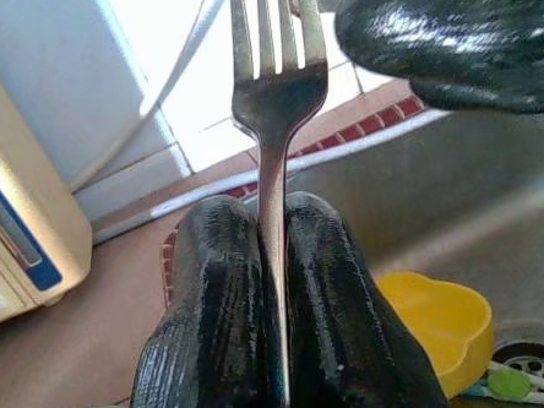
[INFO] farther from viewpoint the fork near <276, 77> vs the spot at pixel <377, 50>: fork near <276, 77>
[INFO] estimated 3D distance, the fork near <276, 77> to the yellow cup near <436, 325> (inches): 12.5
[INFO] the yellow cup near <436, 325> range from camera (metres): 0.382
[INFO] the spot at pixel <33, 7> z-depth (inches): 16.0
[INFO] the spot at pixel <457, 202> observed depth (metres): 0.477
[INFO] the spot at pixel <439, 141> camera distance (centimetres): 44.4
